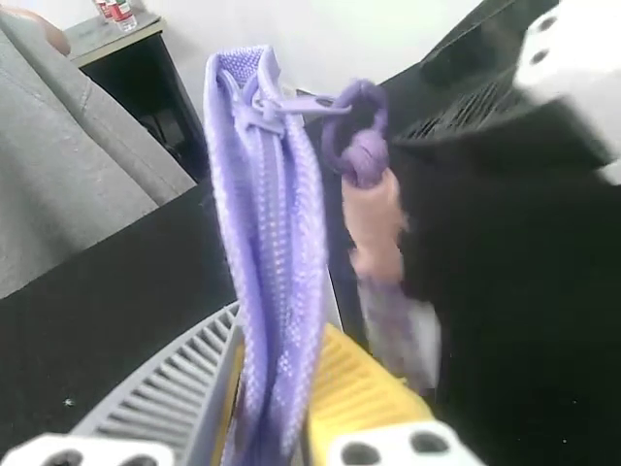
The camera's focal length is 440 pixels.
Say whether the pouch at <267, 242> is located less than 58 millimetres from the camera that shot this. no
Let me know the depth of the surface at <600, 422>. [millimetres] 217
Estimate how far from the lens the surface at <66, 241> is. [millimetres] 592
